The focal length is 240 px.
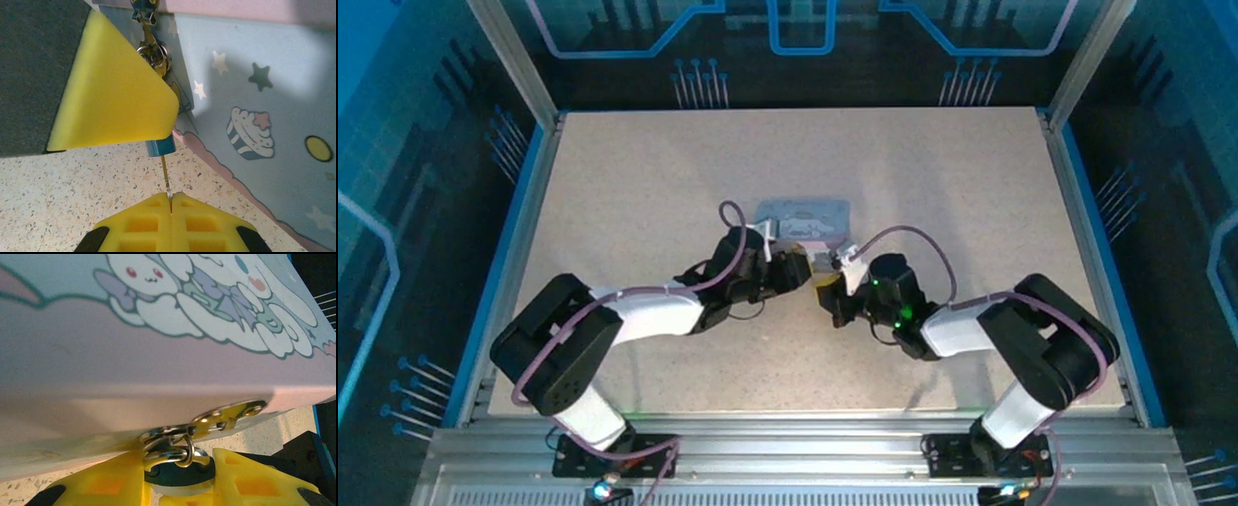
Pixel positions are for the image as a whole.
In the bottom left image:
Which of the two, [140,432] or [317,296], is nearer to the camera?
[140,432]

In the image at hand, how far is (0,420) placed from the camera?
0.119 ft

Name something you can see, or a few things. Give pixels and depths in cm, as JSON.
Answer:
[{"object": "tin", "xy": [165, 352], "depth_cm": 4.4}, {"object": "padlock", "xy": [175, 471], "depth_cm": 8.2}]

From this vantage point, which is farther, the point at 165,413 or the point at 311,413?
the point at 311,413

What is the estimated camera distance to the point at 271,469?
2.80 inches

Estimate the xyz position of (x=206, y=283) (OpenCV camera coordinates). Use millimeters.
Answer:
(10, -26, 61)

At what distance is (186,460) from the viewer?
0.075 m

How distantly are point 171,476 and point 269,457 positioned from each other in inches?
3.02

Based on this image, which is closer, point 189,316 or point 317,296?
point 189,316

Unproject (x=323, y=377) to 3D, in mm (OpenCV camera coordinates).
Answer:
(55, -1, 80)

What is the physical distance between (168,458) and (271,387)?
0.038 meters

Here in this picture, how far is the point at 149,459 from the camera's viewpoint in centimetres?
7.6

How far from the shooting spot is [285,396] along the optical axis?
0.219ft

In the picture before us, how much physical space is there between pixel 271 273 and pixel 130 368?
8.6 centimetres

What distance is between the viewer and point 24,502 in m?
0.125

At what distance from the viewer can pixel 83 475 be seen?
0.070m

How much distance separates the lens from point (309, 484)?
0.064 metres

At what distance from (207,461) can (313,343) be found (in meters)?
0.061
